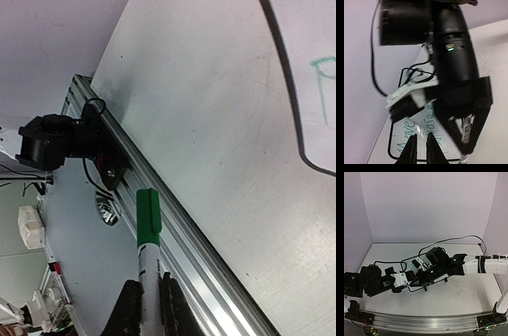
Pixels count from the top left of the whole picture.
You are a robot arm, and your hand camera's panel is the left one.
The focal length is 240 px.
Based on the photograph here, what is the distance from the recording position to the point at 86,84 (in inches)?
20.23

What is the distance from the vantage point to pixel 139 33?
1.294ft

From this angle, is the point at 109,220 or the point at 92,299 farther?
the point at 92,299

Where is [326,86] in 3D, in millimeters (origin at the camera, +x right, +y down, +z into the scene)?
(91, -46, 113)

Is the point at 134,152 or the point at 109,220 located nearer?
the point at 134,152

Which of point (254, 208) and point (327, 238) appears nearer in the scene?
point (327, 238)

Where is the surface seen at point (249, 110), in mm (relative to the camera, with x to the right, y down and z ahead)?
(92, -64, 256)

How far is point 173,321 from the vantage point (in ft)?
0.216

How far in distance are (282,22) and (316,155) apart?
4.54 inches

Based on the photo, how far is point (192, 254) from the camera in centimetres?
29.6

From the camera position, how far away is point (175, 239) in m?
0.319

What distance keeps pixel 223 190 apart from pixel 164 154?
109 mm

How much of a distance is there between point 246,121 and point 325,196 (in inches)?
4.67

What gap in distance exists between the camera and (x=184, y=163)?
32.2cm

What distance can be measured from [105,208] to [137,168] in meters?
0.127

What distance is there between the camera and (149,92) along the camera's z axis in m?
0.373

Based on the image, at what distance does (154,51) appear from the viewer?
0.366 meters

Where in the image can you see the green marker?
(148, 232)
